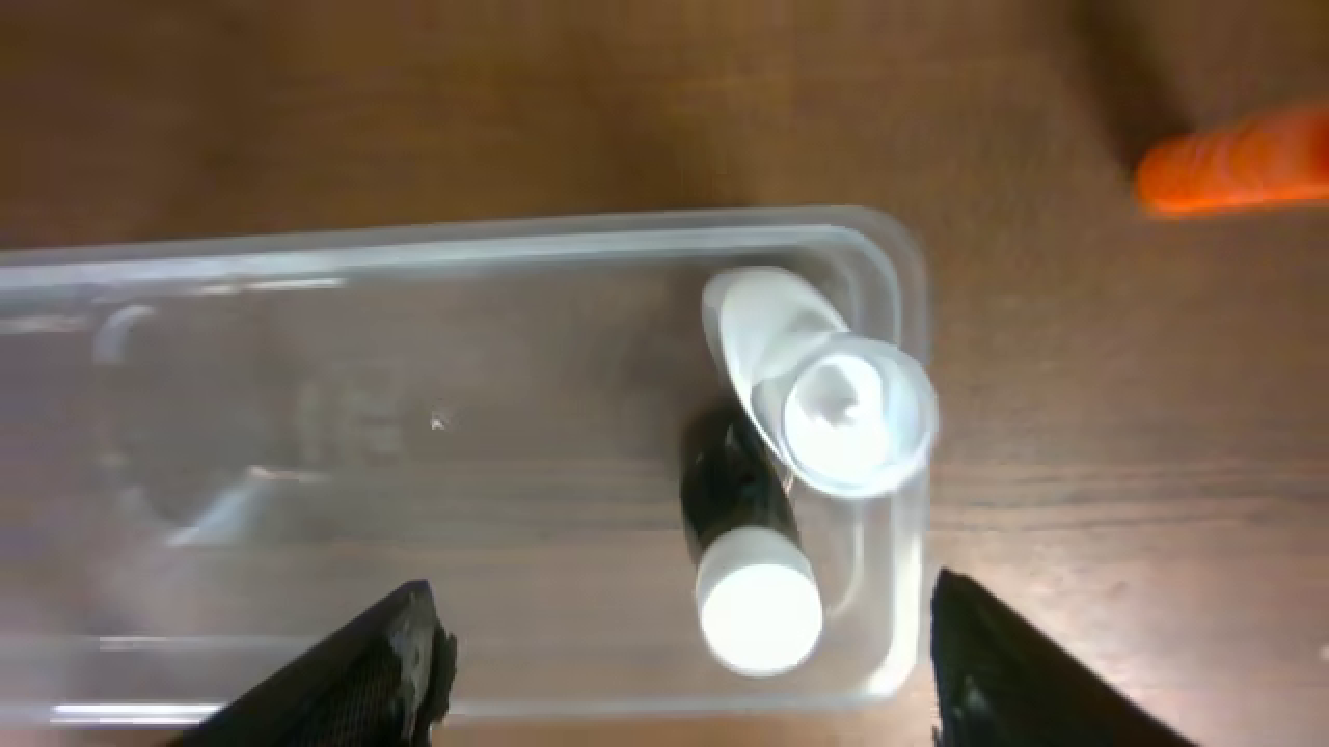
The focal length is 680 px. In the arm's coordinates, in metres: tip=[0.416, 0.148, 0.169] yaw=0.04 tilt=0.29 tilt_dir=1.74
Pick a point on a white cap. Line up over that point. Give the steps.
White cap: pixel (758, 600)
Spot straight below the gripper: (677, 394)
Error right in the picture ≈ 0.022 m
Error up in the picture ≈ -0.030 m
Picture right, in the arm's axes = (cos(yaw), sin(yaw)) = (cos(0.04), sin(0.04)) = (0.999, 0.040)
Picture up, in the arm's axes = (-sin(yaw), cos(yaw)) = (-0.040, 0.999)
Move = error right × picture right + error up × picture up = 0.022 × (0.999, 0.040) + (-0.030) × (-0.040, 0.999) = (0.023, -0.029) m
Target = tip + move = (0.416, 0.148) + (0.023, -0.029) = (0.439, 0.119) m
Length of the move = √(0.023² + (-0.029)²) = 0.037 m
Already lined up (within 0.02 m)? 0.037 ≥ 0.02, so no
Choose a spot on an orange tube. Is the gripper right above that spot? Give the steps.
Orange tube: pixel (1253, 164)
Spot straight below the gripper: (677, 394)
Error right in the picture ≈ 0.171 m
Error up in the picture ≈ 0.080 m
Picture right, in the arm's axes = (cos(yaw), sin(yaw)) = (cos(0.04), sin(0.04)) = (0.999, 0.040)
Picture up, in the arm's axes = (-sin(yaw), cos(yaw)) = (-0.040, 0.999)
Move = error right × picture right + error up × picture up = 0.171 × (0.999, 0.040) + 0.080 × (-0.040, 0.999) = (0.168, 0.087) m
Target = tip + move = (0.416, 0.148) + (0.168, 0.087) = (0.584, 0.235) m
Length of the move = √(0.168² + 0.087²) = 0.189 m
Lined up (within 0.02 m)? 0.189 ≥ 0.02, so no
